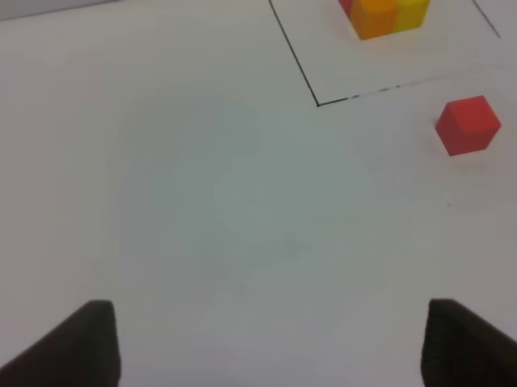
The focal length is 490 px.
Does the red block at pixel (467, 125) lie on the left-hand or right-hand side of the gripper? right
How much more forward travel do the fingers need to be level with the red block at pixel (467, 125)? (in cm) Roughly is fine. 35
